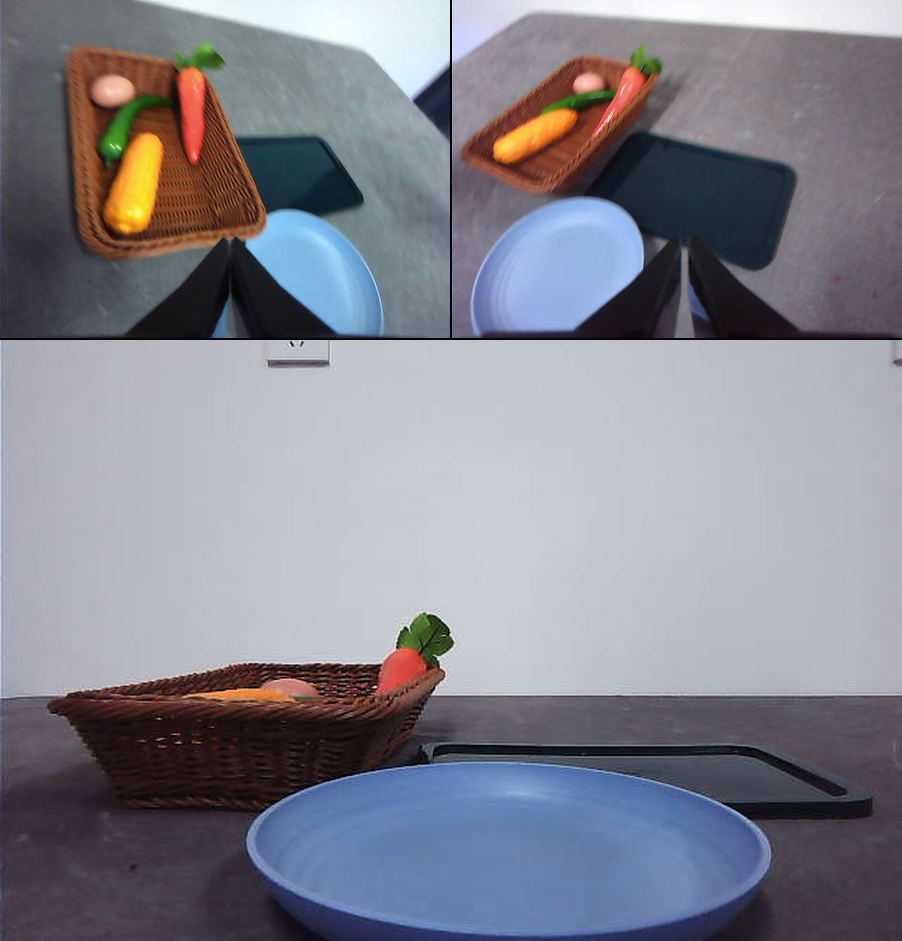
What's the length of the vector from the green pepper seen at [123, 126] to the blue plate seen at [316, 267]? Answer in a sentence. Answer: As the crow flies, the green pepper seen at [123, 126] to the blue plate seen at [316, 267] is 315 mm.
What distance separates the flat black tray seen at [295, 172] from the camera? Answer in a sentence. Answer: The flat black tray seen at [295, 172] lies at roughly 542 mm from the camera.
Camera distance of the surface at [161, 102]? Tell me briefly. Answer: The surface at [161, 102] sits 474 mm from the camera.
